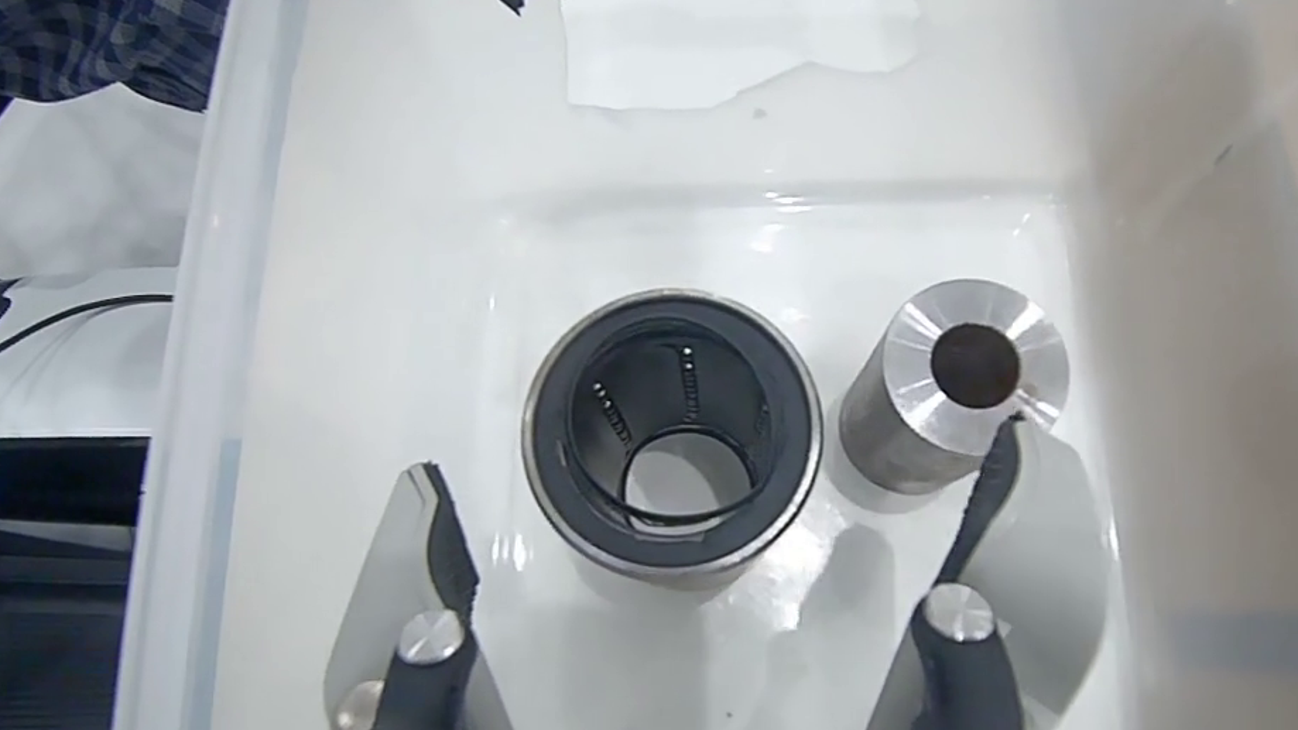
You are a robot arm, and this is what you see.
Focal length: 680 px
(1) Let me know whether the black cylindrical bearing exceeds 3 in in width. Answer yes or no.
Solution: no
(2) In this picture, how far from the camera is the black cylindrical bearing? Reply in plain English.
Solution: Looks like 5.3 in.
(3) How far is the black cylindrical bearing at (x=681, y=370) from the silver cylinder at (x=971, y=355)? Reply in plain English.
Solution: They're about 2.4 in apart.
